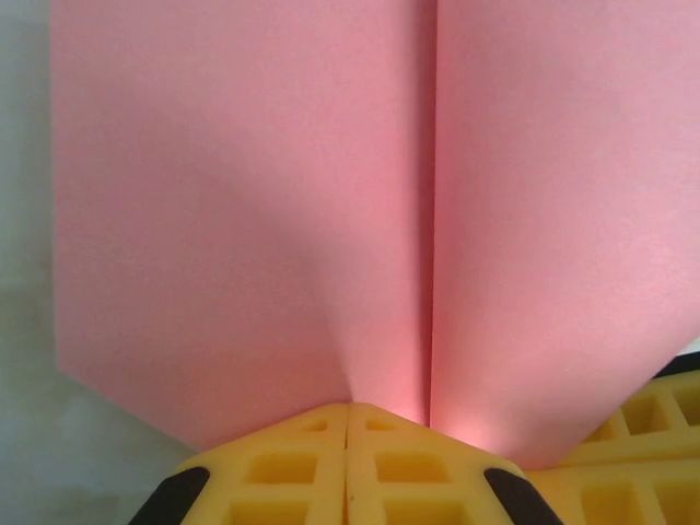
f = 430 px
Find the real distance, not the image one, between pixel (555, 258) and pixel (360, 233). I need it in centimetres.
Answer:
roughly 3.8 centimeters
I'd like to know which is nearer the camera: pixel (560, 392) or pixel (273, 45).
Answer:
Pixel (273, 45).
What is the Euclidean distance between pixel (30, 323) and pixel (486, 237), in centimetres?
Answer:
About 7.8 centimeters.
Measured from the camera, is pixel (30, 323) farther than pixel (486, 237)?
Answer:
No.
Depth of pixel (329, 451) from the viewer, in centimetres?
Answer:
Depth: 6.9 centimeters.
